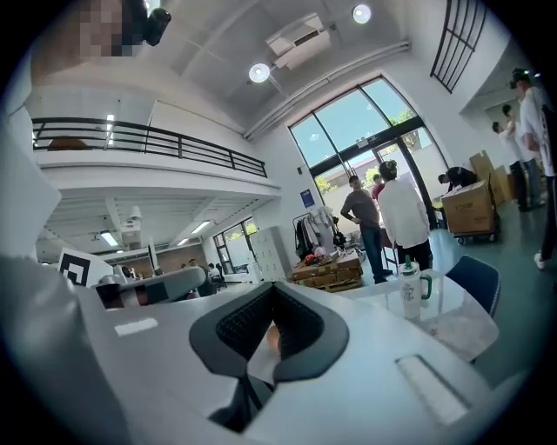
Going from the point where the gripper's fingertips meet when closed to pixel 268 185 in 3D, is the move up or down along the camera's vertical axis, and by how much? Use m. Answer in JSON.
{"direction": "up", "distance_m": 0.951}

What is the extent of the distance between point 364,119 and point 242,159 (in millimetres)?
3474

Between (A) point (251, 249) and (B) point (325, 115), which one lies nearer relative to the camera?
(B) point (325, 115)

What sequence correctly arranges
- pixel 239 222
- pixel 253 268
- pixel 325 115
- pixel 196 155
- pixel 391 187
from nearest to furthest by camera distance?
pixel 391 187 < pixel 196 155 < pixel 325 115 < pixel 253 268 < pixel 239 222

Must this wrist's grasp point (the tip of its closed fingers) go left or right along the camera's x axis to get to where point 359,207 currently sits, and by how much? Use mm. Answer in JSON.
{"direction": "right", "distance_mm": 1288}

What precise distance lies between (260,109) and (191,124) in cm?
263.6

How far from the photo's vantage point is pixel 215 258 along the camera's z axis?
597.7 cm

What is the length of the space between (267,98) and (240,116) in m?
1.127

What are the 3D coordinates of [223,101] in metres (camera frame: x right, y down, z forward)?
(-1.635, -3.635, 3.081)

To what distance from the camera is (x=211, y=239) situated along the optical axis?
6046 millimetres

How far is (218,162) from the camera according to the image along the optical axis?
270.2 cm

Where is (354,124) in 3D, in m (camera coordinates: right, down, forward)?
(2.085, -2.527, 2.768)

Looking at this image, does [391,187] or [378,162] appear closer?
[391,187]

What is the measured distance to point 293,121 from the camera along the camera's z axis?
355.5cm

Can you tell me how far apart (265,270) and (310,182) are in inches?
114.27

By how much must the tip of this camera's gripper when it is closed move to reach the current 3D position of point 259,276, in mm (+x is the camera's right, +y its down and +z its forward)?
(-564, 1923, 4169)

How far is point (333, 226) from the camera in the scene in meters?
2.853

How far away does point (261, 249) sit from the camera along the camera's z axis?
3.935 meters

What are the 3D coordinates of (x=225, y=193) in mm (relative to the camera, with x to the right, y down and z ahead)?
(-954, -488, 2371)

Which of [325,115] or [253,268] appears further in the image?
[253,268]

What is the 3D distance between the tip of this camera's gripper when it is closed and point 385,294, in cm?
83.8

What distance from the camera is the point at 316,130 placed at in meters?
3.362

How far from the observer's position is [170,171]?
1.521 metres

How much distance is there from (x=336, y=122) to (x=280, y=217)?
3245mm

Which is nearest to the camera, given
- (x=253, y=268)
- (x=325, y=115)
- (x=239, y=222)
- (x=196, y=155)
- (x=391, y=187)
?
(x=391, y=187)

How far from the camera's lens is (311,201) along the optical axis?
3.403 metres

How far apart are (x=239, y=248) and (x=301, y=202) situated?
347.0 cm
